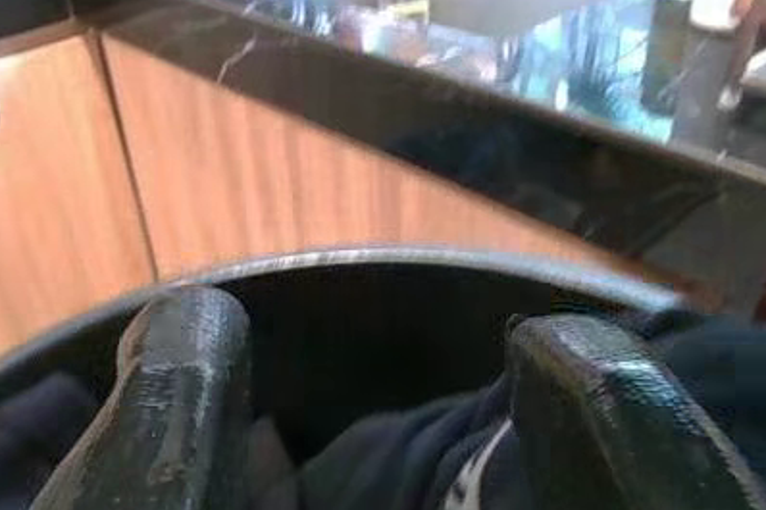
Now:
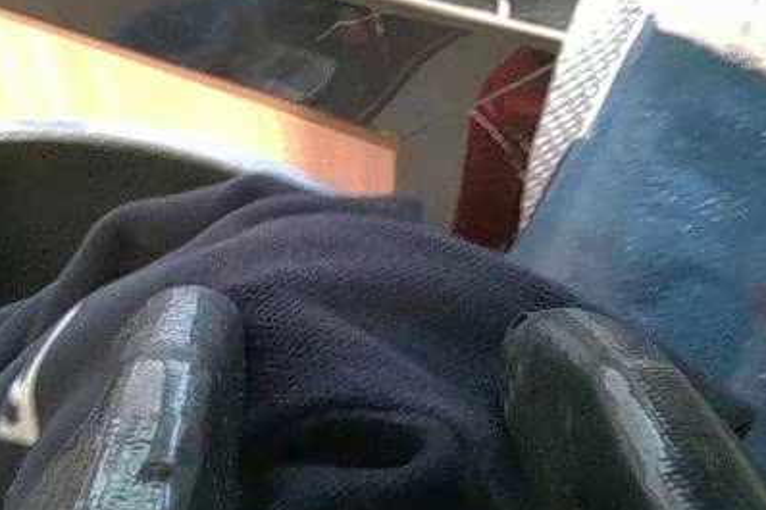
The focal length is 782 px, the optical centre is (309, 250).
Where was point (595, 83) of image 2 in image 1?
out of view
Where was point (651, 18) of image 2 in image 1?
out of view
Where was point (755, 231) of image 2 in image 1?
out of view
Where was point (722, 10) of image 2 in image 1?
out of view
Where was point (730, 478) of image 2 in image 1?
on the gripper
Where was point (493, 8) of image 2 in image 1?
out of view
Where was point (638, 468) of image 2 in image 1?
on the gripper
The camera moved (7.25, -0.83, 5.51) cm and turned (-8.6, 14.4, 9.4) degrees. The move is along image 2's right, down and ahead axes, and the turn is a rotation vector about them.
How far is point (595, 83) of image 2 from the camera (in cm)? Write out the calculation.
Match in image 1: out of view, so can't triangulate
Depth by eye: about 33.9 cm
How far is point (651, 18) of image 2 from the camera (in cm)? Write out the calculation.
Match in image 1: out of view, so can't triangulate
Depth by eye: about 28.6 cm
